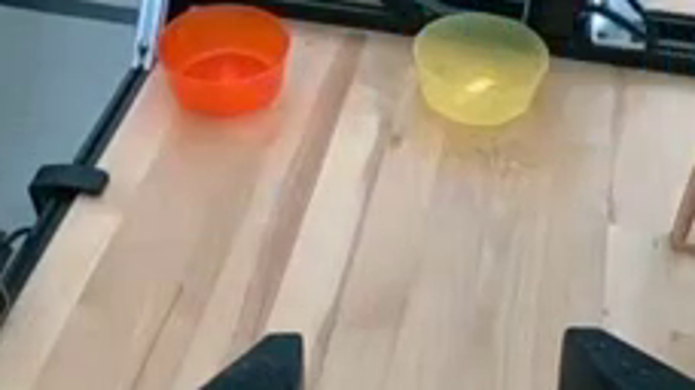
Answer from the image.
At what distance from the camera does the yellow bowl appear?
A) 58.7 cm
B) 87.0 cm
B

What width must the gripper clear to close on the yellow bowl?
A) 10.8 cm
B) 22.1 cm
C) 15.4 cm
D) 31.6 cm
A

